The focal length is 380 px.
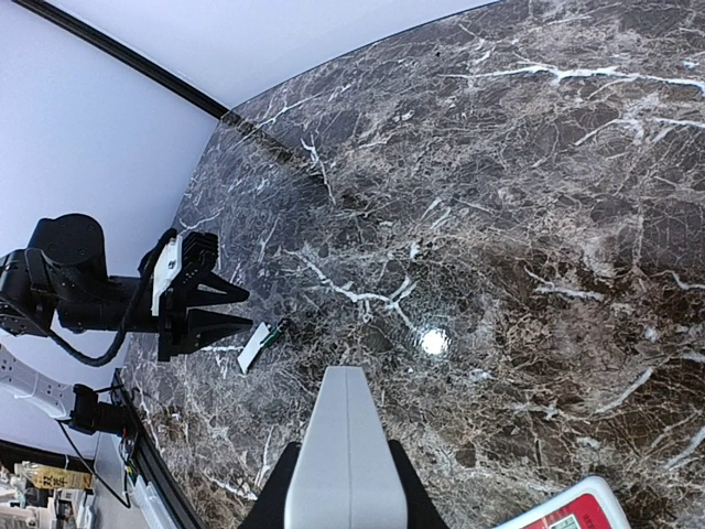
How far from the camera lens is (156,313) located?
32.0 centimetres

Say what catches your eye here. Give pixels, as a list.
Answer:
- remote (568, 515)

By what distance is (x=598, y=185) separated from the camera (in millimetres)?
218

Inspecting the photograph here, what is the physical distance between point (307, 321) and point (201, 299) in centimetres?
11.9

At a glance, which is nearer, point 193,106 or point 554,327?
point 554,327

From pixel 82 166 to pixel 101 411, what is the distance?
54.5 centimetres

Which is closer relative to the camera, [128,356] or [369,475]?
[369,475]

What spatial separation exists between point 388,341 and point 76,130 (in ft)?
2.798

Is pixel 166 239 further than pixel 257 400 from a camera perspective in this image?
No

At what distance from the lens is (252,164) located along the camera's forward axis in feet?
2.021

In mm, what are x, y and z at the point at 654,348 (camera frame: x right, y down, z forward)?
(180, 48, 162)

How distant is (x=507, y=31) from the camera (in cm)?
32.4

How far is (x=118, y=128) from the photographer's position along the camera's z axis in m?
0.764

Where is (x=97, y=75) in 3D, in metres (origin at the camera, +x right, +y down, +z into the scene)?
(-0.594, -0.460, 0.704)

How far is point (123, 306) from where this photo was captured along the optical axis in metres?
0.318

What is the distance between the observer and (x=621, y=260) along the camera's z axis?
19.3 cm

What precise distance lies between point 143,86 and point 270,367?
0.809 m

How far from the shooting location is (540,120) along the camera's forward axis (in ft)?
0.878
